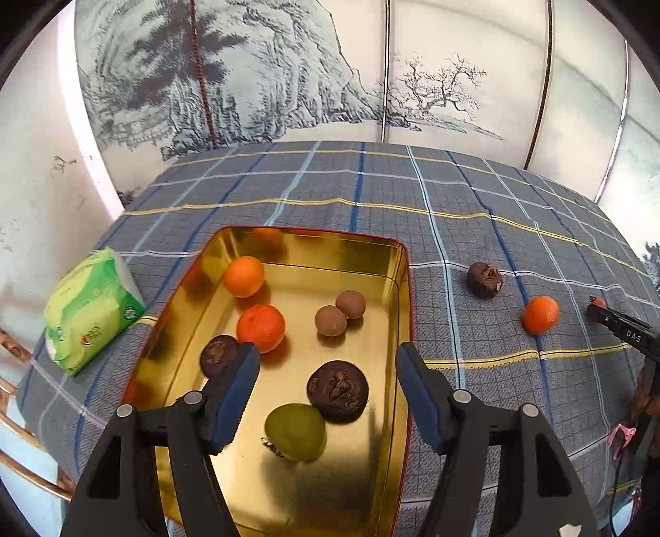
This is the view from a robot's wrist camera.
Input: Is the point at (375, 188) less than 6 inches away from where the picture was taken? Answer yes or no.
Output: no
Input: Let me know whether the point at (378, 282) is farther from the camera than 4 inches. Answer yes or no.
Output: yes
Input: Tell me the distance from the camera to the point at (498, 311).
Output: 8.5 inches
Input: What depth would a depth sensor at the camera report for the point at (482, 308)?
Output: 8.6 inches
